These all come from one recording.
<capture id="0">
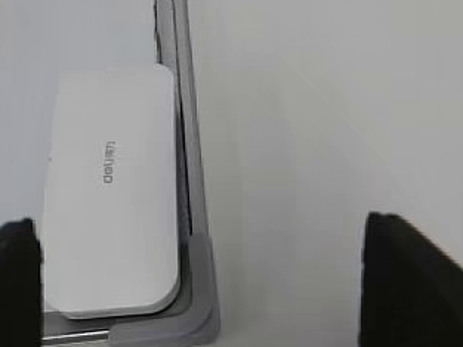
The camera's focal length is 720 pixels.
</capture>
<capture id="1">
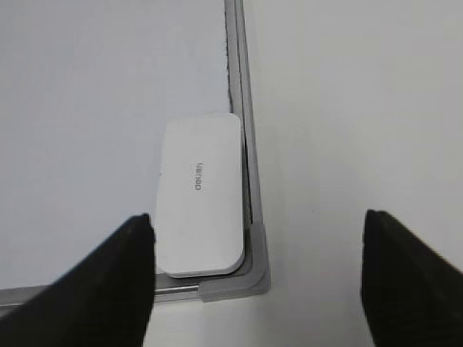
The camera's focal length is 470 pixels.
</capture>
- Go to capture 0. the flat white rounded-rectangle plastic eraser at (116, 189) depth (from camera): 32.5 cm
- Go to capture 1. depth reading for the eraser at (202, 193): 32.9 cm
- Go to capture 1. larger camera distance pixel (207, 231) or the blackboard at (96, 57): The blackboard at (96, 57)
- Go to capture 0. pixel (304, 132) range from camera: 38.0 cm
